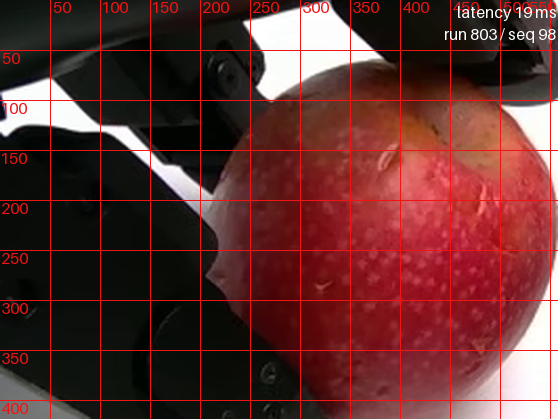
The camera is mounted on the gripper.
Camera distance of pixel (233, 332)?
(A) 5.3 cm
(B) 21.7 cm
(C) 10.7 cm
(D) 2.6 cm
(C)
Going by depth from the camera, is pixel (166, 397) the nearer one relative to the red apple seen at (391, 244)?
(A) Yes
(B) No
(A)
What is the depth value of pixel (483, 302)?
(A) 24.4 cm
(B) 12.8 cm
(B)
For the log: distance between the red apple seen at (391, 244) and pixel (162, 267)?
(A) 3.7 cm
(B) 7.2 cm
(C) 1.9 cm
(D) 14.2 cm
(A)
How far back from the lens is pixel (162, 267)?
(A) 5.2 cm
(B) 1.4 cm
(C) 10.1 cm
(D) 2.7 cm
(C)
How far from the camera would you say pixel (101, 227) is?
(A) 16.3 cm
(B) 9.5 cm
(B)
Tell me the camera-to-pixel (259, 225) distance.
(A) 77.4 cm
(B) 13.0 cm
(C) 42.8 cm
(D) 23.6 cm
(B)
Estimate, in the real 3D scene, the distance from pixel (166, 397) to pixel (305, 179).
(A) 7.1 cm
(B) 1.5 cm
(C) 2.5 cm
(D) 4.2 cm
(D)
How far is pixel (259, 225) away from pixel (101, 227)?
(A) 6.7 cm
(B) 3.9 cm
(B)
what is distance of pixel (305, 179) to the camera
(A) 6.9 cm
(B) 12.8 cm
(B)
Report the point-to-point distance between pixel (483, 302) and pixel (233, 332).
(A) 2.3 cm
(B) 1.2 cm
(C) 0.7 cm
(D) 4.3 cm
(D)
